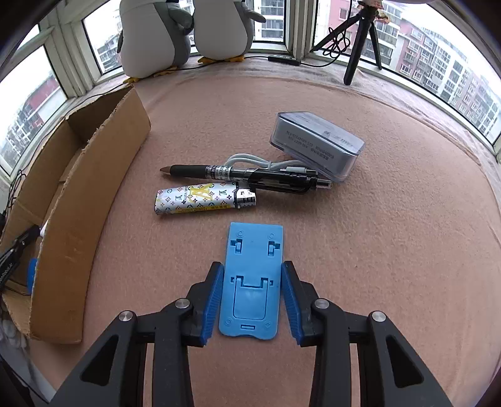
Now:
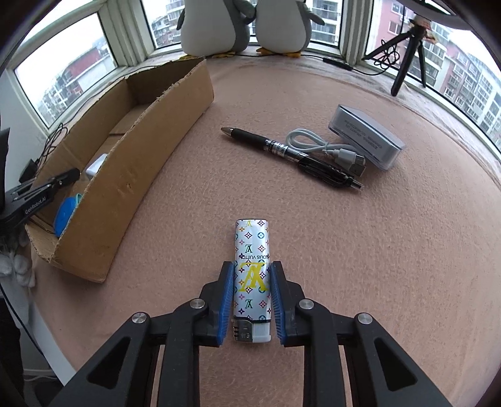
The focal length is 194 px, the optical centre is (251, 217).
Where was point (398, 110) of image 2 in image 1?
[353, 100]
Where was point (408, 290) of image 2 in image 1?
[384, 307]
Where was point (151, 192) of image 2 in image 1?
[101, 247]
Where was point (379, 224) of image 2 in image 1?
[342, 243]
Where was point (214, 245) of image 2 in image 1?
[166, 299]
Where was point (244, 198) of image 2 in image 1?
[187, 243]
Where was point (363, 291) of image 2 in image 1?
hidden
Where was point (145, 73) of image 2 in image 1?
[83, 111]
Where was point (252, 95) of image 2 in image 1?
[191, 116]
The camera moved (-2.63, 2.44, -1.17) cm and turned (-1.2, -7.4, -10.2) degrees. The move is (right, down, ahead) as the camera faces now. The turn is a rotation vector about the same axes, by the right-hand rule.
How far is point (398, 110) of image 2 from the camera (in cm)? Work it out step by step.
Same point in image 1: (353, 100)
Lens distortion: too large to triangulate
Depth by eye: about 21.4 cm
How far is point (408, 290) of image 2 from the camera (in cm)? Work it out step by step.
Same point in image 1: (384, 307)
Lens distortion: too large to triangulate
Depth by eye: about 10.9 cm
